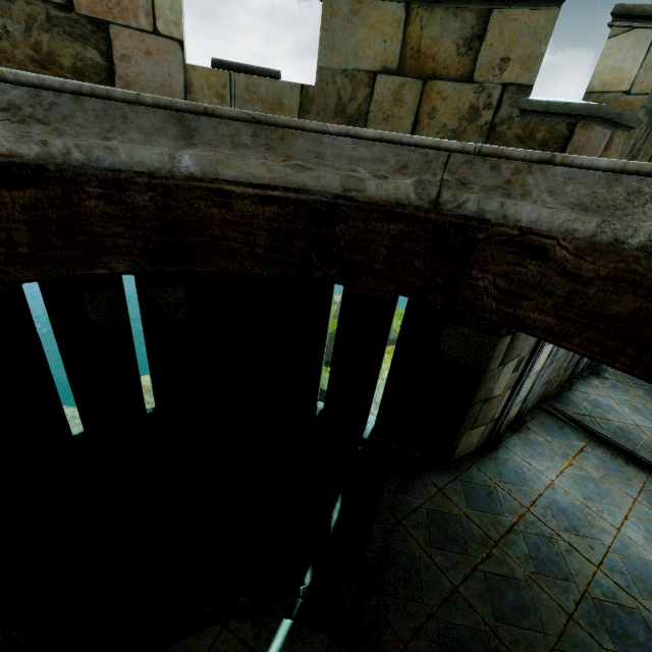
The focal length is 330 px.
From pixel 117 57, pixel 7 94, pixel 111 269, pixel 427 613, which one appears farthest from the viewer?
pixel 427 613

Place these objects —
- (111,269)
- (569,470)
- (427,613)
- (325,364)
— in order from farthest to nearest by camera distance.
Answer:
1. (325,364)
2. (569,470)
3. (427,613)
4. (111,269)

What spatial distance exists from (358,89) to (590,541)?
6.71 m

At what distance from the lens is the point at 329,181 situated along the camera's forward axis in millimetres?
1350

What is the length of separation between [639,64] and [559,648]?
20.1 ft

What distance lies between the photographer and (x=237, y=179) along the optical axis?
132 centimetres

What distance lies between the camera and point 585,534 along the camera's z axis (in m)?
4.76

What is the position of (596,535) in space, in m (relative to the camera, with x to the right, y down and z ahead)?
(3.96, 3.06, 4.77)

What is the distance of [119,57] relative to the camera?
3.04 m

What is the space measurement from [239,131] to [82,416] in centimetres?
476

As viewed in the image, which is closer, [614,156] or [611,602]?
[614,156]

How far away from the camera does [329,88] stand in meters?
3.52

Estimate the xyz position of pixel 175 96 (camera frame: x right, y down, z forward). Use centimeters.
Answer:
(-155, -237, 336)

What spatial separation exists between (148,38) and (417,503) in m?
6.40

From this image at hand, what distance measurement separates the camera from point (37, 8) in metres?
2.70

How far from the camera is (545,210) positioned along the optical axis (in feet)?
3.87

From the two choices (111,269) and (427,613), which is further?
(427,613)

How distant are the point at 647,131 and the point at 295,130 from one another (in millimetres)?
4573

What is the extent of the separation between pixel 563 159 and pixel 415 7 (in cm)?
317

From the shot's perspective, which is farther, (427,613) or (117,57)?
(427,613)

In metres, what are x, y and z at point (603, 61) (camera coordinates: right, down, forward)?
(2.91, -2.77, 3.42)

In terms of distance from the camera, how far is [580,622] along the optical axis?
3789mm

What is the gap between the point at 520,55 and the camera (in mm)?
3062
